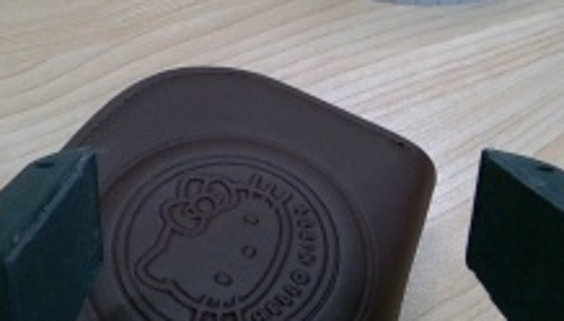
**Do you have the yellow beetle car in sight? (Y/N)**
N.

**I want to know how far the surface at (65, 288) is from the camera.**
0.081 m.

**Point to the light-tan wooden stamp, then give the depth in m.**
Light-tan wooden stamp not visible.

